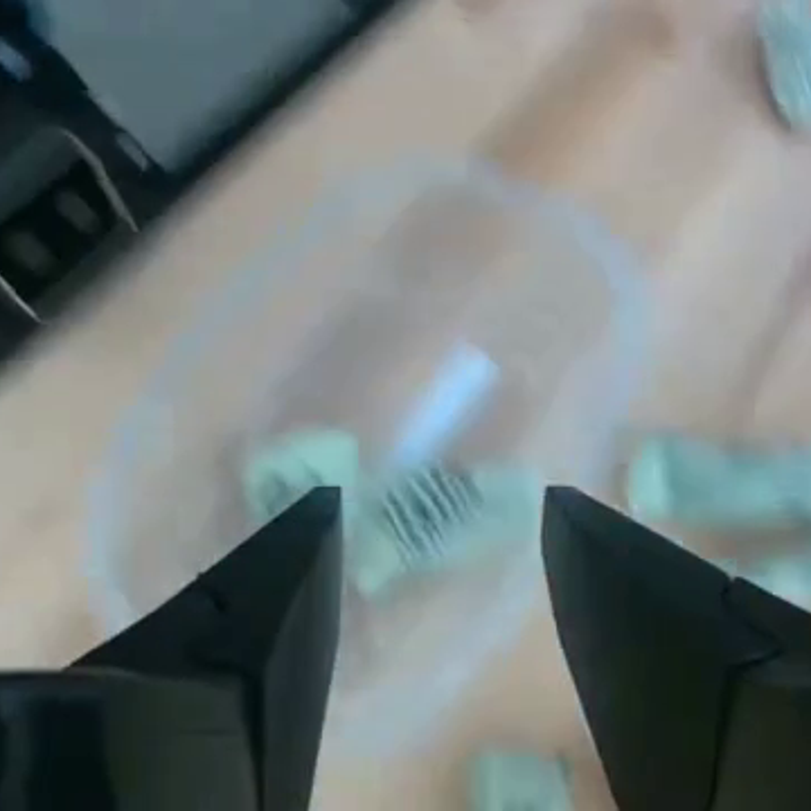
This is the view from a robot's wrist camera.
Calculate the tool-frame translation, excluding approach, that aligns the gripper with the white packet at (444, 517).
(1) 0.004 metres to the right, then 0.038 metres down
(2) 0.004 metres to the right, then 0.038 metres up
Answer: 1
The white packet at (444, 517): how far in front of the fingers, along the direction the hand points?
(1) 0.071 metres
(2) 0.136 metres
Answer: 1
